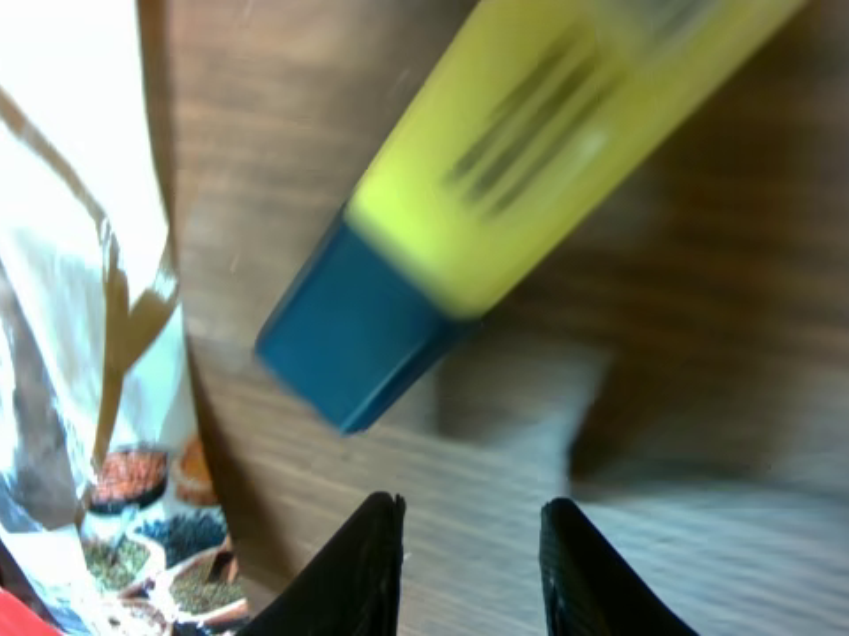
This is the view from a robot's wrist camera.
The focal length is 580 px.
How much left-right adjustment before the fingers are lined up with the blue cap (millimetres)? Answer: left: 17
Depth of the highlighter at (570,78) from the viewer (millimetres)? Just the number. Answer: 58
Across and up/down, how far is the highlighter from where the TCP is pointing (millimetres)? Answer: right: 10 and up: 69
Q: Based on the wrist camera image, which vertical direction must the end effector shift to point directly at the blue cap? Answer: up
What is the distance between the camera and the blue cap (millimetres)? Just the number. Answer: 82
